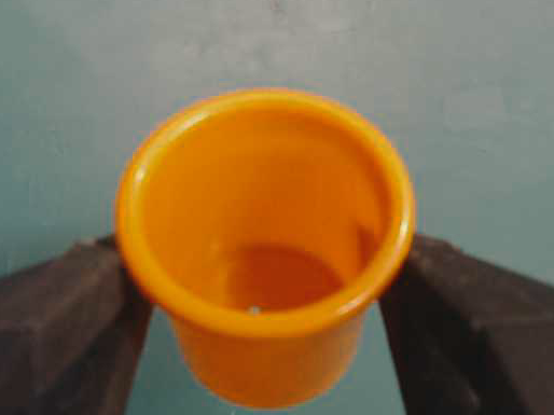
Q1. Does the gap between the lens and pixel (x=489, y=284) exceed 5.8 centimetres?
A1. yes

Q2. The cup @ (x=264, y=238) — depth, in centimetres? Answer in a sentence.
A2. In camera coordinates, the cup @ (x=264, y=238) has a depth of 16.4 centimetres.

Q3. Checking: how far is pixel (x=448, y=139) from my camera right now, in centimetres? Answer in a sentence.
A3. Along the camera's viewing axis, pixel (x=448, y=139) is 26.4 centimetres out.

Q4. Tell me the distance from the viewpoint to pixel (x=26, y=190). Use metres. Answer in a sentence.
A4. In this image, the depth of pixel (x=26, y=190) is roughly 0.252 metres.

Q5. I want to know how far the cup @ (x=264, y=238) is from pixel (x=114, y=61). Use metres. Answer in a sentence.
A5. As the crow flies, the cup @ (x=264, y=238) to pixel (x=114, y=61) is 0.153 metres.

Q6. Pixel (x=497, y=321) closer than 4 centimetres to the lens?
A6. no

